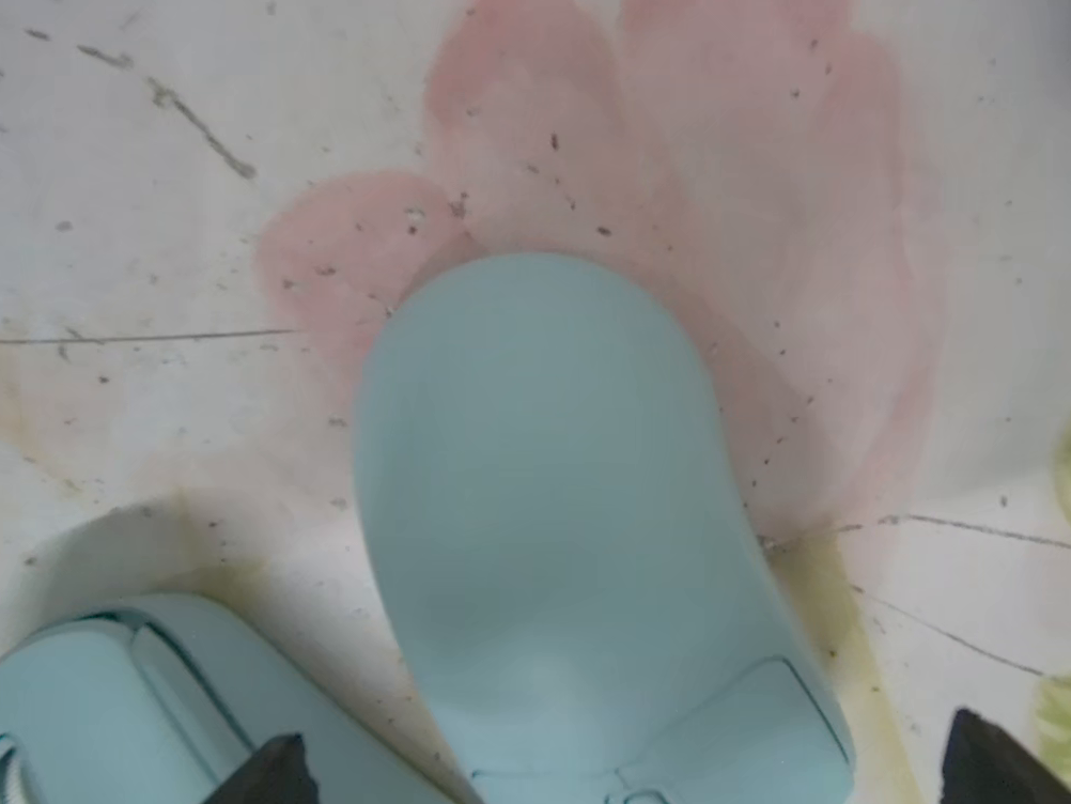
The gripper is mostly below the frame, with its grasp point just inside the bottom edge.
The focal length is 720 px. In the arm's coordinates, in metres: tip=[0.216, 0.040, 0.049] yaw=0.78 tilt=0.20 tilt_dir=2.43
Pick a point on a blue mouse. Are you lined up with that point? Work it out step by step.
Blue mouse: pixel (618, 679)
Spot straight below the gripper: (629, 756)
Offset right in the picture ≈ -0.001 m
Offset up in the picture ≈ 0.011 m
Picture right, in the arm's axes = (cos(yaw), sin(yaw)) = (cos(0.78), sin(0.78)) = (0.711, 0.703)
Picture up, in the arm's axes = (-sin(yaw), cos(yaw)) = (-0.703, 0.711)
Move = offset right * picture right + offset up * picture up = -0.001 * (0.711, 0.703) + 0.011 * (-0.703, 0.711) = (-0.008, 0.007) m
Goal = tip + move = (0.216, 0.040) + (-0.008, 0.007) = (0.208, 0.047) m
Distance to move = sqrt((-0.008)^2 + 0.007^2) = 0.011 m
Lined up (within 0.02 m)? 0.011 < 0.02, so yes
